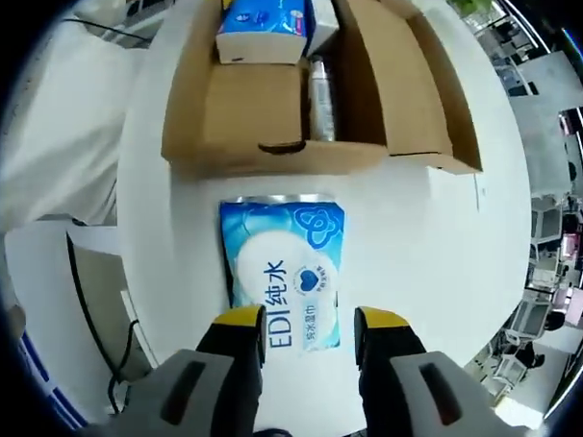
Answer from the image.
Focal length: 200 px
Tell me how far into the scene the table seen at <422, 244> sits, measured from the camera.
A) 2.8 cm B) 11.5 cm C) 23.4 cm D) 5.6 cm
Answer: C
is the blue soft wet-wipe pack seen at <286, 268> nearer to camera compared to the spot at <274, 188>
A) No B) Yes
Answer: B
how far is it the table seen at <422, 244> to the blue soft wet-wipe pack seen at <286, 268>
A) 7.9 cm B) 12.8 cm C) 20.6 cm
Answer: C
